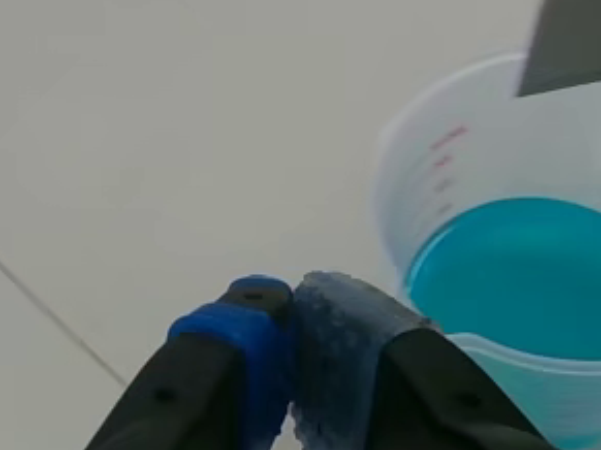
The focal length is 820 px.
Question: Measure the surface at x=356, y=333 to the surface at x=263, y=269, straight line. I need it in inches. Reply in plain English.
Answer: My estimate is 7.7 inches.

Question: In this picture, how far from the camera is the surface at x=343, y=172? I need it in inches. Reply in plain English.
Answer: Maybe 12.8 inches.

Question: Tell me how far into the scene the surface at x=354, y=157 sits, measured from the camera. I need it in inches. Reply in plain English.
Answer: About 12.9 inches.

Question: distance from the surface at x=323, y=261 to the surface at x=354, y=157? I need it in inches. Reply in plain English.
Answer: I get 1.9 inches.

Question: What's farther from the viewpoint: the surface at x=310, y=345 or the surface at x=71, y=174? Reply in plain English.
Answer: The surface at x=71, y=174 is further away.

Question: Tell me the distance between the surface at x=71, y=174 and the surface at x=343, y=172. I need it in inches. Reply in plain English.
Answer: About 4.6 inches apart.

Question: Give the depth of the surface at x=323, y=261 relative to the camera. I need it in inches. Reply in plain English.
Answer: It's roughly 12.0 inches from the lens.

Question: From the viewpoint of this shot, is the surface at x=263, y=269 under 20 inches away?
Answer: yes

